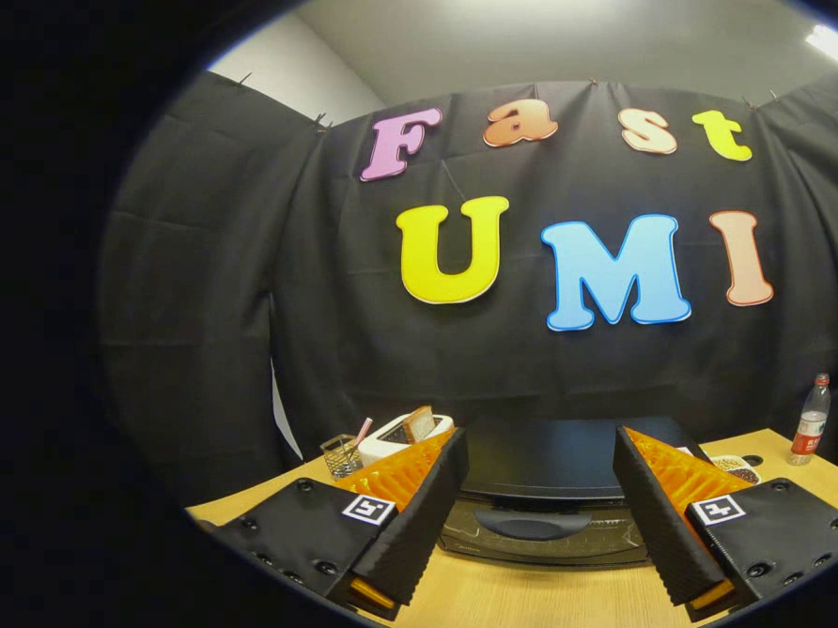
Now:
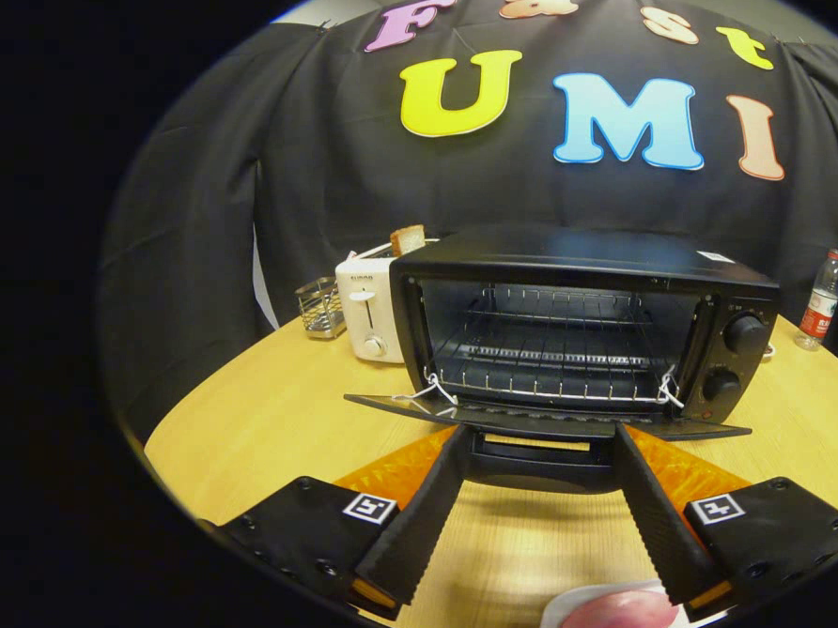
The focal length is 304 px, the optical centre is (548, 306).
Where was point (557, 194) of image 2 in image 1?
[554, 363]
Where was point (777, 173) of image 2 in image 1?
[766, 293]
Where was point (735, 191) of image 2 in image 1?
[724, 326]
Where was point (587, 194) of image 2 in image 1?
[582, 362]
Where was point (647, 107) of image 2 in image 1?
[632, 256]
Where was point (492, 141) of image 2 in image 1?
[489, 308]
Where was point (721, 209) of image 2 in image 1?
[711, 353]
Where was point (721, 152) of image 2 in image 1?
[707, 289]
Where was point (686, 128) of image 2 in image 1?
[671, 272]
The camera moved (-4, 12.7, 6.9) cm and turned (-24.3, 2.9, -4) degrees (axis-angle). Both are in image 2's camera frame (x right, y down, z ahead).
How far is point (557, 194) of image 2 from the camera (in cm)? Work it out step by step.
In image 1: (554, 363)
Lens distortion: too large to triangulate
Depth ≈ 59.0 cm
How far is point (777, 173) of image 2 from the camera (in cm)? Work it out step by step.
In image 1: (766, 293)
Lens distortion: too large to triangulate
Depth ≈ 53.6 cm
